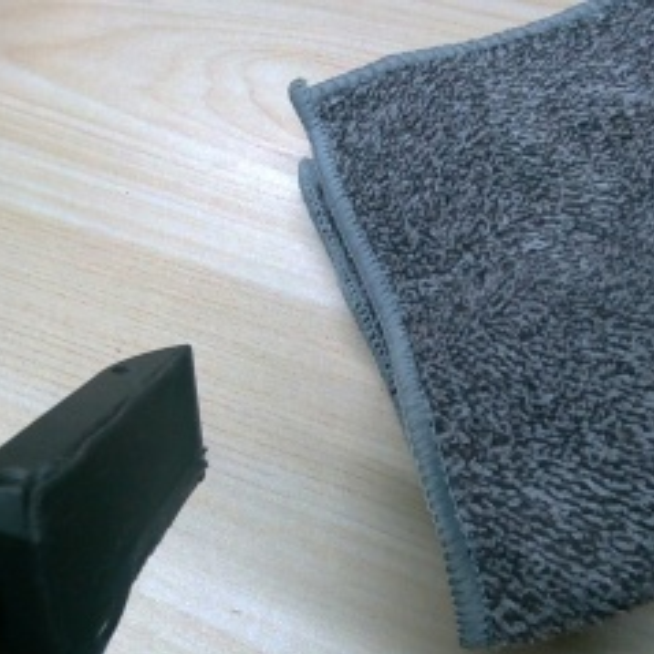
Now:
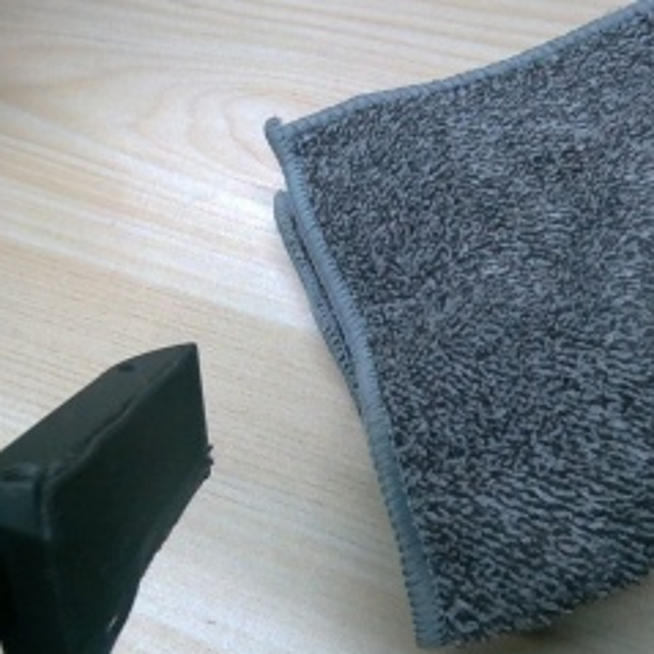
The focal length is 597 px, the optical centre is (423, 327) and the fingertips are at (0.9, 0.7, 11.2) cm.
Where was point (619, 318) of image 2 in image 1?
out of view
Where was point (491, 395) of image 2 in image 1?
[536, 378]
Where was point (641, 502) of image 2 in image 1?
out of view
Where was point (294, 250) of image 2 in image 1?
[320, 221]
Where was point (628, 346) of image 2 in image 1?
out of view
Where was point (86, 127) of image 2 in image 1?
[97, 89]
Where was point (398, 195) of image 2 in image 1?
[433, 163]
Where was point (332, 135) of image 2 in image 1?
[361, 98]
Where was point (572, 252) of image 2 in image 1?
[621, 226]
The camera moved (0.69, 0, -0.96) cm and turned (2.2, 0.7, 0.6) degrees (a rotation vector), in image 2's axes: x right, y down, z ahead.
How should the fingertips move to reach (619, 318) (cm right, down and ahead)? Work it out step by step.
Same point in image 1: out of view, so can't triangulate
Estimated depth ≈ 13.3 cm
Right of the camera = (x - centre x) × depth / focal length = (619 - 423) × 13.3 / 597 = 4.4 cm
Down from the camera = (y - centre y) × depth / focal length = (318 - 327) × 13.3 / 597 = -0.2 cm
From the fingertips = (right, down, depth) - fingertips = (4.4, -0.2, 13.3) - (0.9, 0.7, 11.2) = (3.5, -0.9, 2.1) cm
Is that point where the fingertips would close? no
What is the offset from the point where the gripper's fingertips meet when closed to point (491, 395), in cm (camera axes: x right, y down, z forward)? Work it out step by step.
Same point in image 1: (536, 378)
Lens distortion: small
Corrected for the turn = (536, 378) rotated by (-2.2, -0.7, -0.6) degrees = (530, 400)
Disparity in x = 530 - 491 = 39 px
Pixels from centre = 530 - 423 = 107 px
Depth = (focal length × move right - pixels from centre × move ahead) / disparity = (597 × 0.69 - 107 × (-0.96)) / 39 = (411.93 - (-102.72)) / 39 = 514.65 / 39 = 13.2 cm
Right of the camera = (x - centre x) × depth / focal length = (491 - 423) × 13.2 / 597 = 1.5 cm
Down from the camera = (y - centre y) × depth / focal length = (395 - 327) × 13.2 / 597 = 1.5 cm
From the fingertips = (right, down, depth) - fingertips = (1.5, 1.5, 13.2) - (0.9, 0.7, 11.2) = (0.6, 0.8, 2.0) cm
Is that point where the fingertips would close? no
